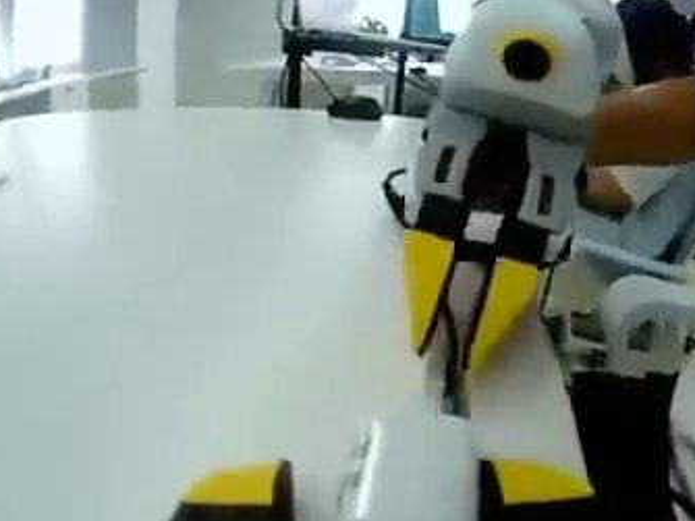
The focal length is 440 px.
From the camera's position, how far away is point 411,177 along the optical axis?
0.43m

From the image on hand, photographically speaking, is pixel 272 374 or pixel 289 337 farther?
pixel 289 337

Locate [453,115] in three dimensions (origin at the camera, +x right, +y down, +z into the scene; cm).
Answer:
(5.5, -7.7, 21.7)

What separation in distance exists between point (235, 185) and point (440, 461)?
341 millimetres

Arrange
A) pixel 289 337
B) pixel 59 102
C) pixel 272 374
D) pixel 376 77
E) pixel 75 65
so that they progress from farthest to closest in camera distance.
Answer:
1. pixel 75 65
2. pixel 59 102
3. pixel 376 77
4. pixel 289 337
5. pixel 272 374

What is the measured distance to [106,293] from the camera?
0.23m

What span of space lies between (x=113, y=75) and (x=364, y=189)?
398.8 centimetres

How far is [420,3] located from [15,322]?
5.428ft

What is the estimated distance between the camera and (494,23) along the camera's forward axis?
0.563 feet

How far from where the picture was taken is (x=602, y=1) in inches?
6.49

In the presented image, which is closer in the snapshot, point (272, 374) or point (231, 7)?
point (272, 374)

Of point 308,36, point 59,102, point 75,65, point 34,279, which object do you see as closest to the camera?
point 34,279

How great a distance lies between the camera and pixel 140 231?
0.992ft

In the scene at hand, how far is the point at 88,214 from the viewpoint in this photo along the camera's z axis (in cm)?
32.9

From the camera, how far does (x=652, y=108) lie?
0.31 m

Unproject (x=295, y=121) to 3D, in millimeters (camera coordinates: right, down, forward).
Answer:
(-85, -223, 676)

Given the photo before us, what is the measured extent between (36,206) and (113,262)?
0.592 ft

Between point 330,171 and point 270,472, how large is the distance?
36.6 centimetres

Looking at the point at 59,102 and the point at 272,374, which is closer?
the point at 272,374

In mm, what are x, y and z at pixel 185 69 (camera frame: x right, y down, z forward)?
(-1981, -2277, 4651)

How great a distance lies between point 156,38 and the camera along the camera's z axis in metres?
3.68

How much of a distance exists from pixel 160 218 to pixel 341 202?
149 millimetres

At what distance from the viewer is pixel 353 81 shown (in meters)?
2.09
